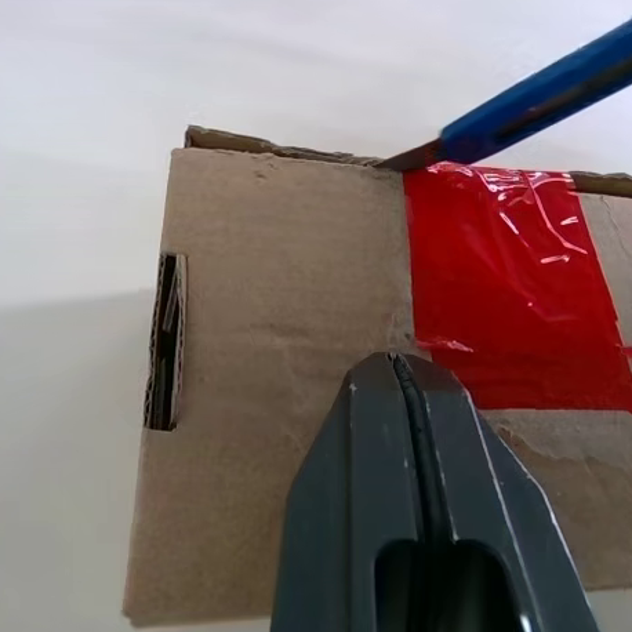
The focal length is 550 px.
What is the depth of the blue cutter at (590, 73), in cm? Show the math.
Actual size ≈ 1.2 cm
Edges: (578, 48), (603, 99)
Size in the image = √((603 - 578)² + (99 - 48)²) = 57 px
Distance from the camera = focal length · actual size / size in the image = 550 · 1.2 / 57 = 11.6 cm
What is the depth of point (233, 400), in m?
0.093
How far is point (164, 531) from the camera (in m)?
0.082
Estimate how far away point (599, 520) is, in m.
0.096
